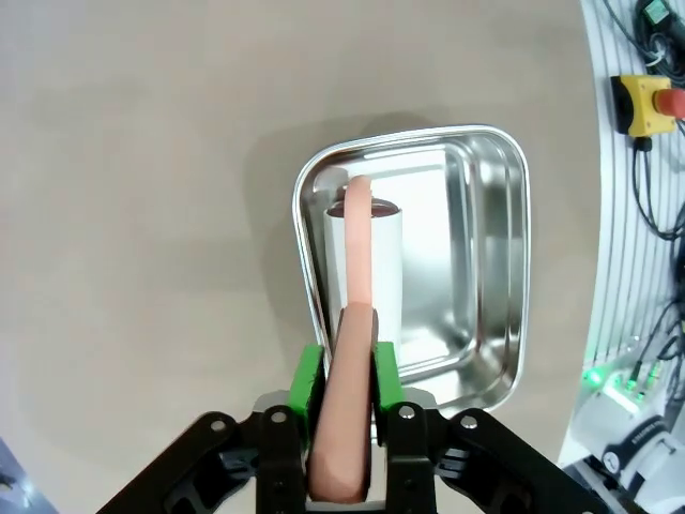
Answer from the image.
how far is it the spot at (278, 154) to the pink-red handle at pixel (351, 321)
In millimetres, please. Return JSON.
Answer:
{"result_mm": 116}
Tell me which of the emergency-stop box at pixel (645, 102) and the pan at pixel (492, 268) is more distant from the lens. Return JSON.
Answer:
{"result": "emergency-stop box"}
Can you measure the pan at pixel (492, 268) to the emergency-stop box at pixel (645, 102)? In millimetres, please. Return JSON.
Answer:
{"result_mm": 352}
